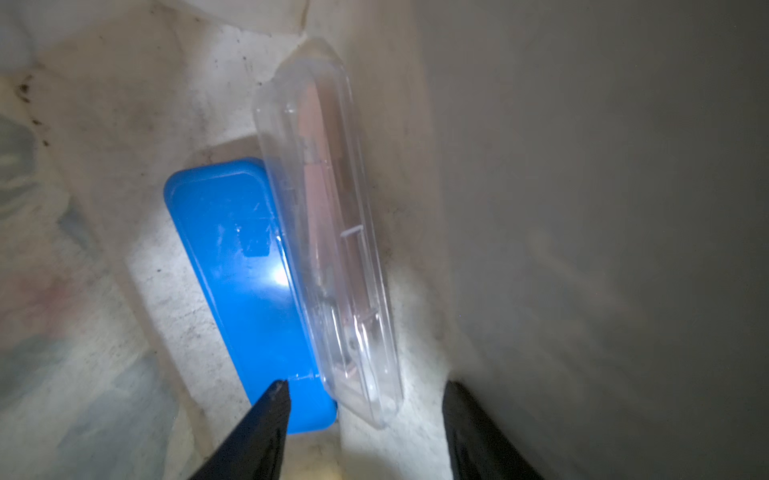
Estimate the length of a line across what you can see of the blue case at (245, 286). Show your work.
True size ≈ 12.9 cm
Endpoints: (209, 166), (289, 433)
Apparent size = √((289 - 209)² + (433 - 166)²) = 279 px
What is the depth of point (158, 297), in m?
0.14
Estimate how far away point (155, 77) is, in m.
0.11
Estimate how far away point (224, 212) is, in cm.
11.3
